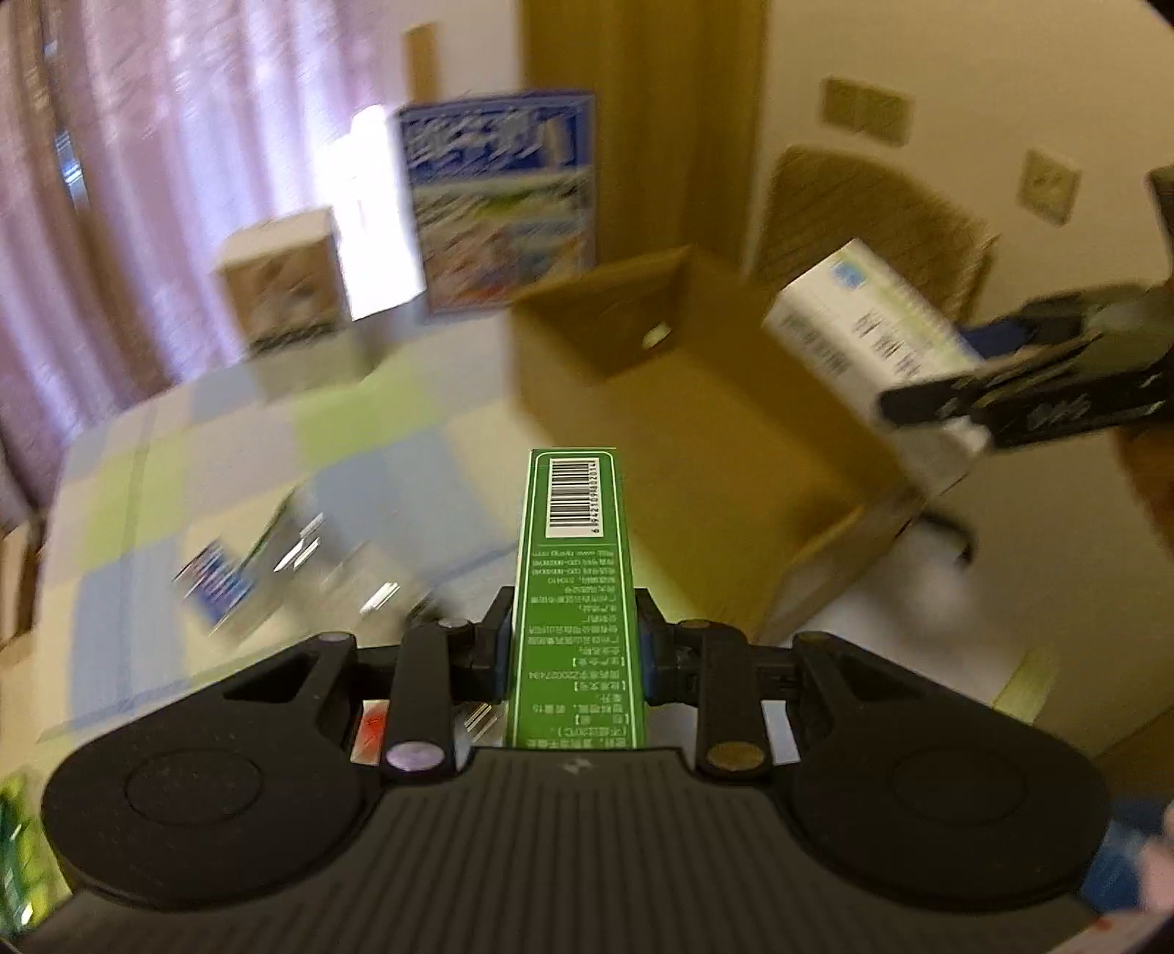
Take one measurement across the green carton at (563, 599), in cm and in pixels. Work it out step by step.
Real size ≈ 2.9 cm
Endpoints: (514, 599), (635, 599)
Size in the image = 635 − 514 = 121 px
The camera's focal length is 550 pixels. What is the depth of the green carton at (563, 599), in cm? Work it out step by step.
Distance = focal length × real size / size in the image = 550 × 2.9 / 121 = 13.2 cm
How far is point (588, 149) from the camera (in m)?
0.558
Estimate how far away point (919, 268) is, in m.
0.686
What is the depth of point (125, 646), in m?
0.335
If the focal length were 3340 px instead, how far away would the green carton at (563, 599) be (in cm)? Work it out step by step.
Distance = focal length × real size / size in the image = 3340 × 2.9 / 121 = 80.0 cm
